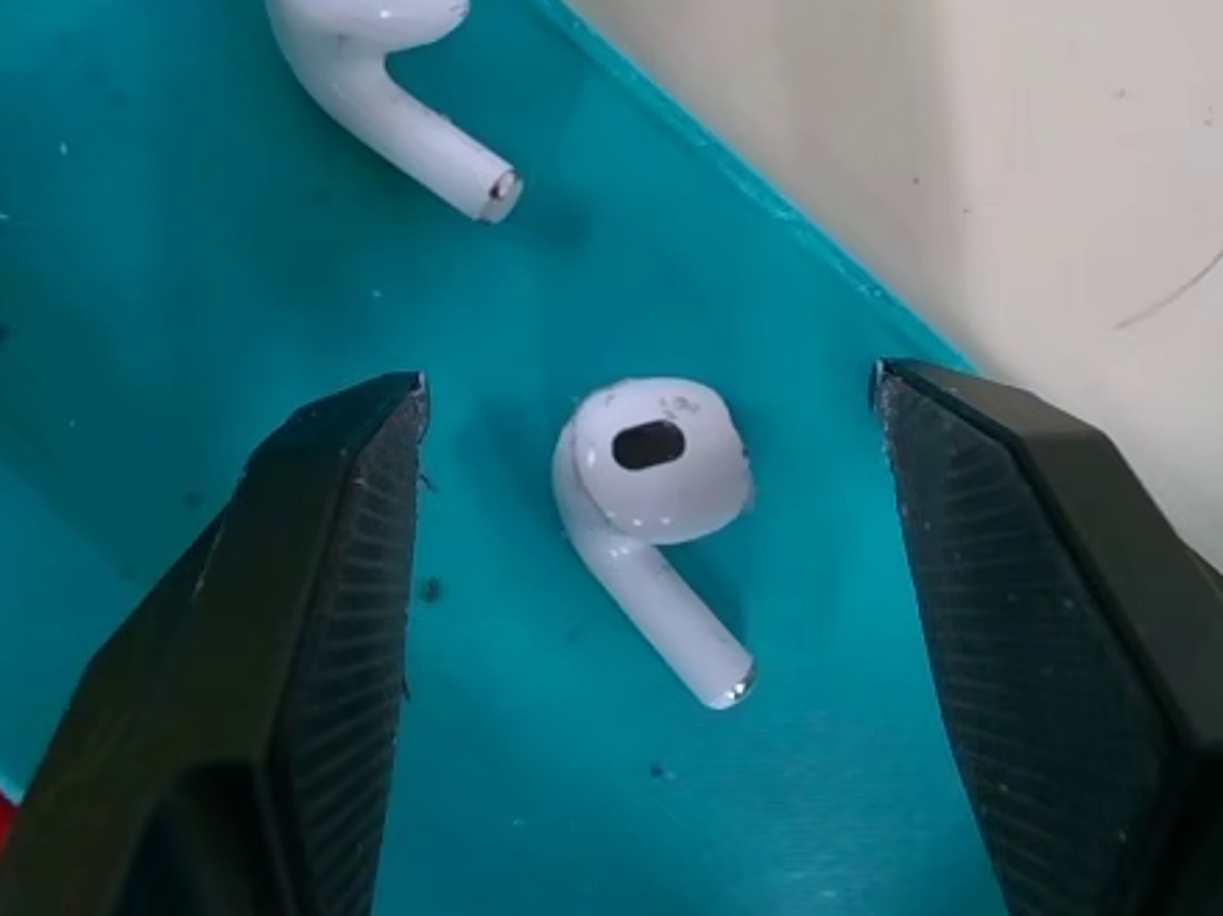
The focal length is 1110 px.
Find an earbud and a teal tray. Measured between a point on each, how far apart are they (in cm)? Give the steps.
Earbud: at (651, 473), depth ~ 10.3 cm
Teal tray: at (48, 283), depth ~ 12.2 cm
Difference across the image ~ 6.8 cm
Depth difference = 12.2 - 10.3 = 1.9 cm
Straight-line distance = sqrt(difference across the image**2 + depth difference**2) = sqrt(6.8**2 + 1.9**2) = 7.1 cm
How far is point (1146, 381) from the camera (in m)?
0.124
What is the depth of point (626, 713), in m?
0.117
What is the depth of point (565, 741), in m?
0.117
